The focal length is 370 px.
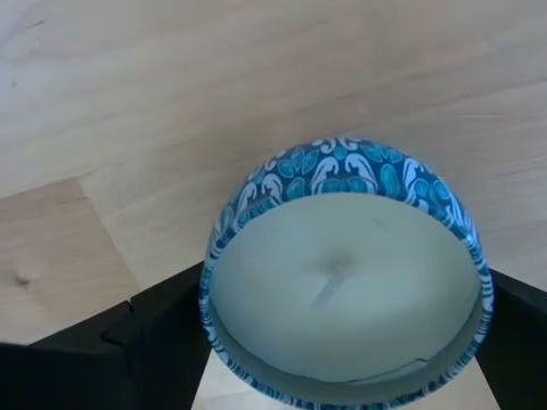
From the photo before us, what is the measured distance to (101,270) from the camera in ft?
0.405

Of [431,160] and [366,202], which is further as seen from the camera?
[431,160]

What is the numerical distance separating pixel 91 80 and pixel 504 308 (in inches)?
4.44

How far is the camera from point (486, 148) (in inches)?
3.54

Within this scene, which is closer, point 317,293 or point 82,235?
point 317,293

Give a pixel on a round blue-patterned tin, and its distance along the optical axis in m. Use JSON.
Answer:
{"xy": [344, 273], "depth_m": 0.082}

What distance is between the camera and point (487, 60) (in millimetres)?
82

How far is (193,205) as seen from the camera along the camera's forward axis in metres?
0.109

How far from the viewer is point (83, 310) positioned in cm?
13.2

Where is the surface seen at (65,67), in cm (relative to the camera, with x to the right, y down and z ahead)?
(-5.2, -3.4, 9.7)

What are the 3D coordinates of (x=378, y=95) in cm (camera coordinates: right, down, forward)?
(2.6, -2.7, 8.8)

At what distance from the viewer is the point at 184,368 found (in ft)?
0.263

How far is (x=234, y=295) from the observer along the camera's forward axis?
0.086 meters

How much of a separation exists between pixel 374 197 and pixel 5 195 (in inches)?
4.29

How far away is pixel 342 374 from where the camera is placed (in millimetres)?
93

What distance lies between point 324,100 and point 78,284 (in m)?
0.100

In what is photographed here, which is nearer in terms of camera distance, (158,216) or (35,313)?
(158,216)

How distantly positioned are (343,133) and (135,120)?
0.055 m
